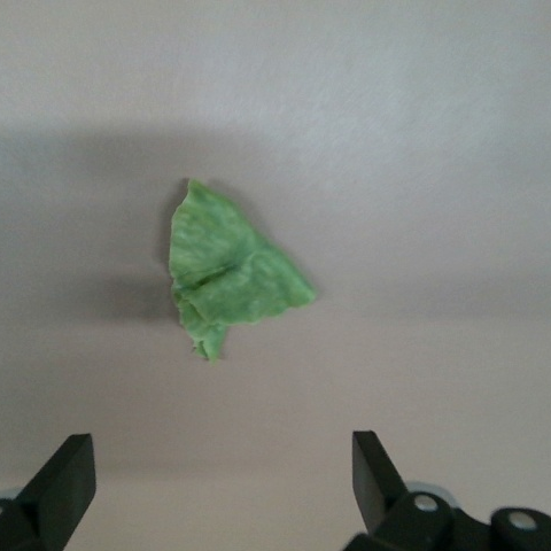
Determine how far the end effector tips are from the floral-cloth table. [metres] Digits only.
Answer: Not in frame
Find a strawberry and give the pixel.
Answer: Can't see any strawberry
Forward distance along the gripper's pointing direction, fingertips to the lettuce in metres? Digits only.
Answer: 0.142
